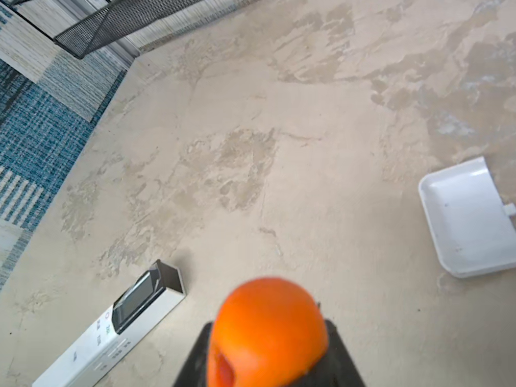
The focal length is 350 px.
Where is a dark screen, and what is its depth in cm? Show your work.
Pixel: (136, 300)
Endpoints: (115, 320), (151, 280)
Apparent size = √((151 − 115)² + (320 − 280)²) = 54 px
Real size ≈ 4.1 cm
Depth = focal length × real size / apparent size = 350 × 4.1 / 54 = 26.6 cm
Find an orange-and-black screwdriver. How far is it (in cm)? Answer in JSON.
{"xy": [262, 346], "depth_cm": 6.2}
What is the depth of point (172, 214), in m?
0.34
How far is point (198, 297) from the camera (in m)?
0.27
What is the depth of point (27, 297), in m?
0.43
